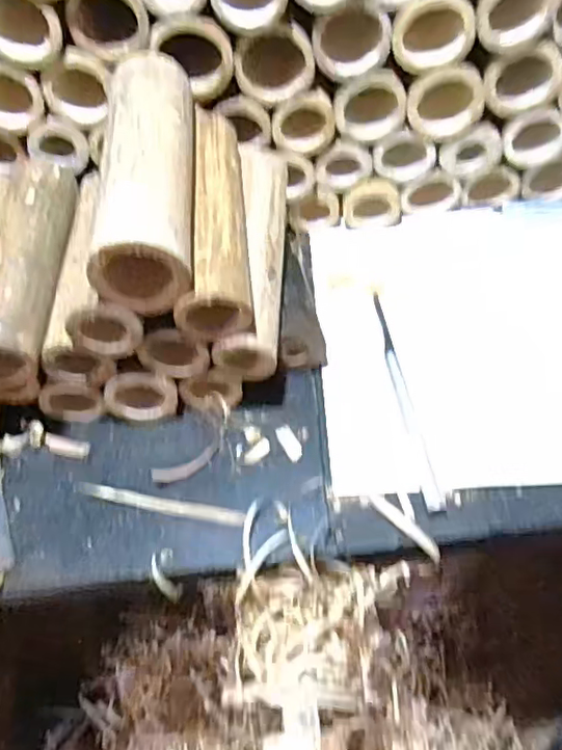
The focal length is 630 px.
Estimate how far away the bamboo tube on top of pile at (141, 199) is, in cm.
40.7
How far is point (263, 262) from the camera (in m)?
0.448
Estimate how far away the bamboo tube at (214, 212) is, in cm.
43.9
